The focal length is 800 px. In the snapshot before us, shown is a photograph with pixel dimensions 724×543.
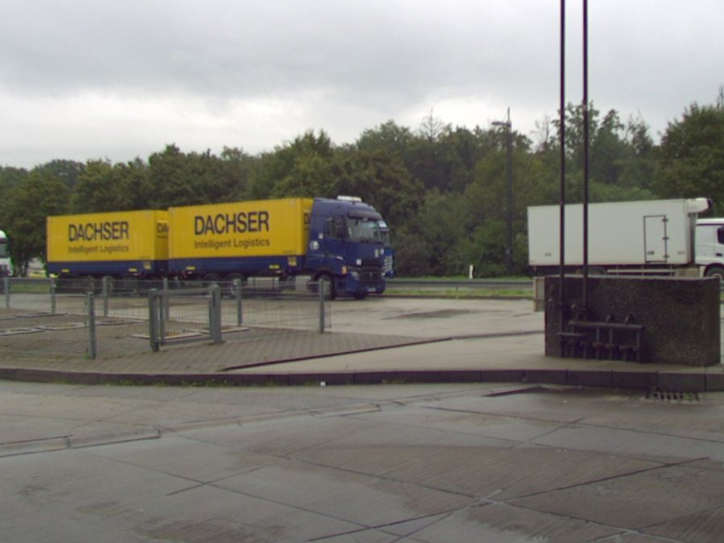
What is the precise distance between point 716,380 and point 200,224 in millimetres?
28535

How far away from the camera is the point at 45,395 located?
9.60m

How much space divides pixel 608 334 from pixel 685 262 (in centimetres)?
2724

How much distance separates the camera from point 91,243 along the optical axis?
128 ft

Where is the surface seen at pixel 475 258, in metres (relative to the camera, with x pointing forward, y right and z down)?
(47.26, 6.74, -0.74)

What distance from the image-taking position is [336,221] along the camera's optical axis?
30.8m

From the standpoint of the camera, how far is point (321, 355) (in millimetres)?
11448

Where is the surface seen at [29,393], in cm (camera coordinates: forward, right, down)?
(961, -393, 140)

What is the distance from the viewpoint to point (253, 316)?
16.0 metres

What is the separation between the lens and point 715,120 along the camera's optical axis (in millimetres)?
43060

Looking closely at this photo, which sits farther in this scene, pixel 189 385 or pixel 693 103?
pixel 693 103

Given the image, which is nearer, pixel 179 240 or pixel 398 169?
pixel 179 240

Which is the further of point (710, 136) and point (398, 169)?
point (398, 169)

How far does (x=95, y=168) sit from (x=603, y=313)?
61.1m

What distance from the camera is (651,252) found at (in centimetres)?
3572

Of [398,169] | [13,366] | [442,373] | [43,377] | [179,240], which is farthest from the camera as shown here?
[398,169]

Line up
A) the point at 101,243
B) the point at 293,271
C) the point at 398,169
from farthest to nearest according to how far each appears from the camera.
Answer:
the point at 398,169
the point at 101,243
the point at 293,271

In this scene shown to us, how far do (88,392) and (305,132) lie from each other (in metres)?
50.1

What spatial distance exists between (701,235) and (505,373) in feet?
93.6

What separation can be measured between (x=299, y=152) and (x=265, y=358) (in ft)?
156

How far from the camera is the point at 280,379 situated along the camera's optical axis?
959 cm

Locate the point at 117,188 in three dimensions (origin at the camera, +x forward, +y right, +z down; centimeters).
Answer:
(6453, -1955, -649)

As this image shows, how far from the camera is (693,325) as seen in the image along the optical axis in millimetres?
9482
